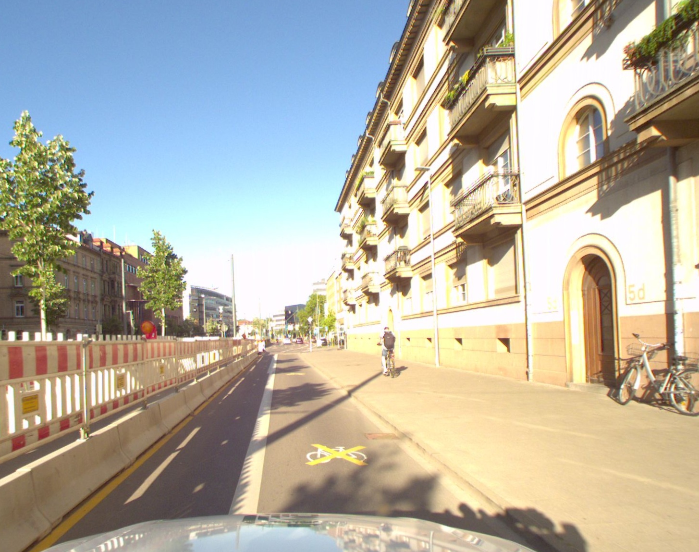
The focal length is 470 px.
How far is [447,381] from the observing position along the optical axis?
13.6 meters

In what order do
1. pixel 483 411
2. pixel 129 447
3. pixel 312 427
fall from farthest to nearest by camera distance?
pixel 483 411 > pixel 312 427 > pixel 129 447

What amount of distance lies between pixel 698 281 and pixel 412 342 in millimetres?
16567

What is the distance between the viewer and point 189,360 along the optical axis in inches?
397

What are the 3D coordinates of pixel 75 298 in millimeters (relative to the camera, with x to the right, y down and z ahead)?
(-38131, 2794, 59719)

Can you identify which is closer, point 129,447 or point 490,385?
point 129,447

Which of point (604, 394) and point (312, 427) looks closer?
point (312, 427)

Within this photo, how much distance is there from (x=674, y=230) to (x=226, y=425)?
8.09 metres

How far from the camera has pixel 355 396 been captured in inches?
452

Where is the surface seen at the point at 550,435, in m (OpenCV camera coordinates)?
(2.66, 2.16, 6.59)

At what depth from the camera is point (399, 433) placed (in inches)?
292

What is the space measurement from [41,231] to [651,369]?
1209 centimetres

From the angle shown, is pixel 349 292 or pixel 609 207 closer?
pixel 609 207

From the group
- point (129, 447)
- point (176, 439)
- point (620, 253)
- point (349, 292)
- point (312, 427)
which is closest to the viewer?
point (129, 447)

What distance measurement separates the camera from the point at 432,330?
21332 millimetres

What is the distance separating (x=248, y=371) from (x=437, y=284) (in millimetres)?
9296

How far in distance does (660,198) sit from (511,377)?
637 centimetres

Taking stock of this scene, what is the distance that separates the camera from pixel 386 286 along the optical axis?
30400 millimetres

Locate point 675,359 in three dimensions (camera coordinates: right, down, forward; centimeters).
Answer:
(506, 136, 823)

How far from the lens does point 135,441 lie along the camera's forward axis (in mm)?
5685

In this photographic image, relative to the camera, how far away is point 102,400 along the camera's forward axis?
195 inches

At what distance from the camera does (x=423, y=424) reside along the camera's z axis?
7.69 metres

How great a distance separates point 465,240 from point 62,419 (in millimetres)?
13913
